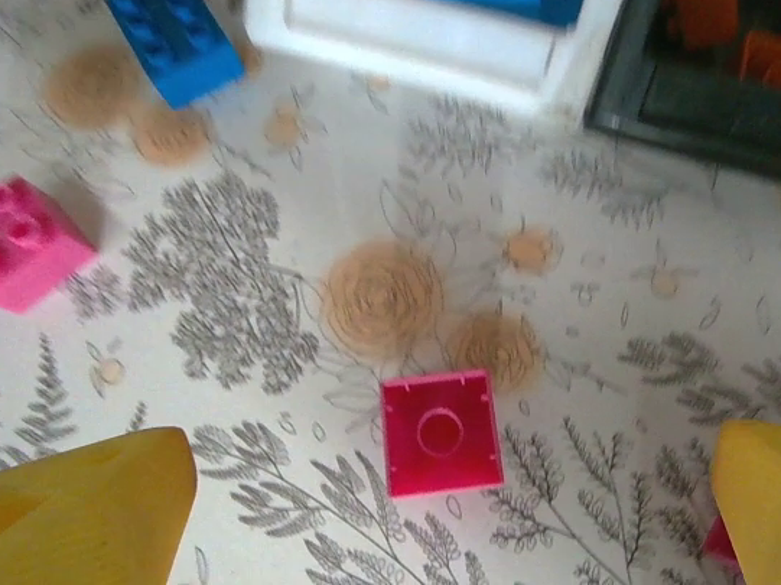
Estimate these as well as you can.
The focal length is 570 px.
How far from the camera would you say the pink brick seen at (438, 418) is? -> The depth is 159 mm.
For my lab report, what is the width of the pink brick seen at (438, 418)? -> Around 31 mm, I'd say.
